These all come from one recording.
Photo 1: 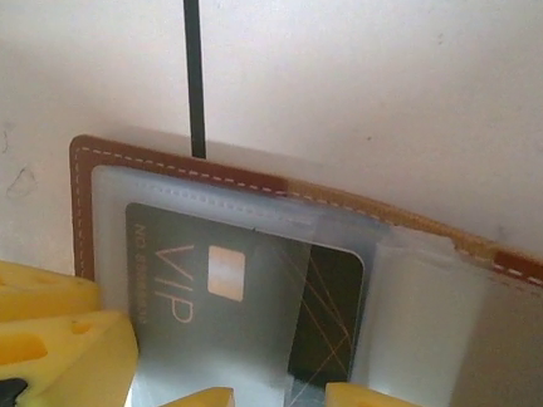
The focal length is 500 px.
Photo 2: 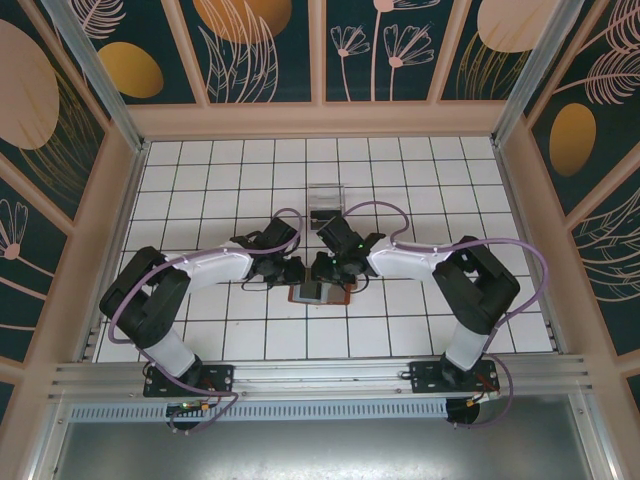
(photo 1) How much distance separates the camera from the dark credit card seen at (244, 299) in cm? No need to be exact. About 10 centimeters
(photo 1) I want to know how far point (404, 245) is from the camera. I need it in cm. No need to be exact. About 9 centimeters
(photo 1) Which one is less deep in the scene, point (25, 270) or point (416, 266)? Point (416, 266)
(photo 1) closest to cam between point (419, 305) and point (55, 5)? Point (419, 305)
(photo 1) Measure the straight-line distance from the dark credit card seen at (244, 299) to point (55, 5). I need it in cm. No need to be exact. About 9 centimeters
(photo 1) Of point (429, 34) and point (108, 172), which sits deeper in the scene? Point (108, 172)
